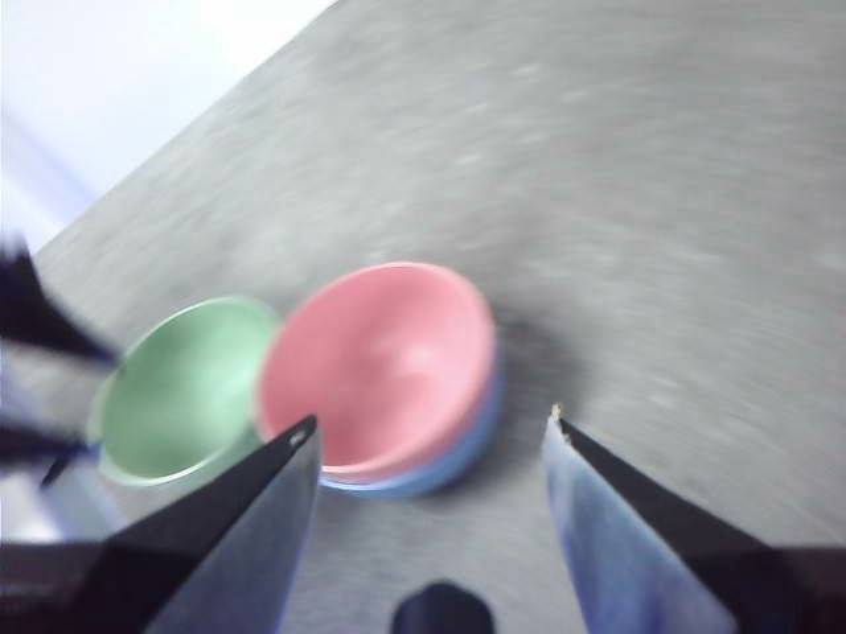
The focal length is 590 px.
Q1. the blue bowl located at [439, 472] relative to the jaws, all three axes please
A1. I can touch the blue bowl located at [439, 472] with my fingertips by moving 0.2 inches right, 5.4 inches down and 6.8 inches forward.

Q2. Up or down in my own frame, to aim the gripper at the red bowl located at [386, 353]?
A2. For pointing at the red bowl located at [386, 353], the required vertical shift in the gripper's own frame is down.

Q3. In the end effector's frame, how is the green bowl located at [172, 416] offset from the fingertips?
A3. In gripper coordinates, the offset from the fingertips to the green bowl located at [172, 416] is 7.8 inches left, 6.5 inches down and 11.1 inches forward.

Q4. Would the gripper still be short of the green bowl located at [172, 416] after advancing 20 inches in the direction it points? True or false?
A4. false

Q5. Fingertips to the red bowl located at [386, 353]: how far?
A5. The red bowl located at [386, 353] is located 12.0 inches from the end effector's fingertips.

